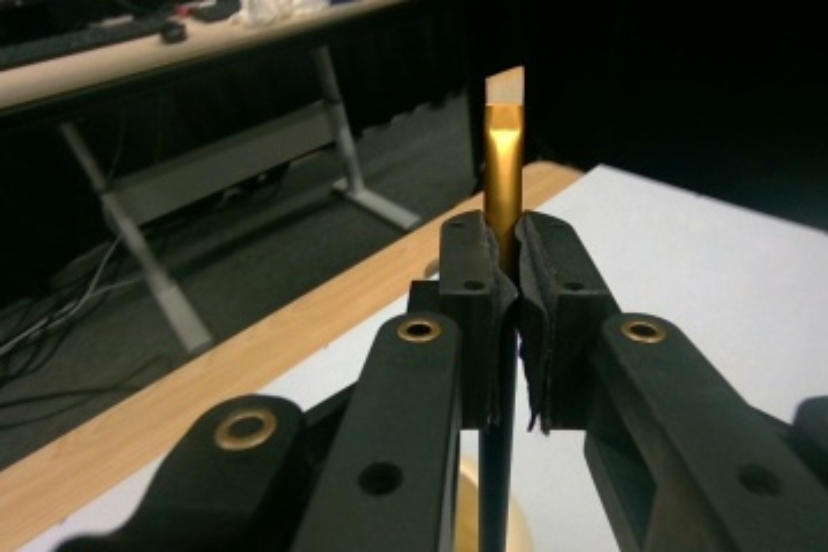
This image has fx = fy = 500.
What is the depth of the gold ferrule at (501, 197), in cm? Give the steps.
Real size ≈ 3.2 cm
Endpoints: (500, 258), (505, 104)
Size in pixels = sqrt((505 - 500)^2 + (258 - 104)^2) = 154 px
Distance = focal length * real size / size in pixels = 500 * 3.2 / 154 = 10.4 cm
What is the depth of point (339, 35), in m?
1.123
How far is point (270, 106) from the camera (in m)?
1.766
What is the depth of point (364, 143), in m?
2.419
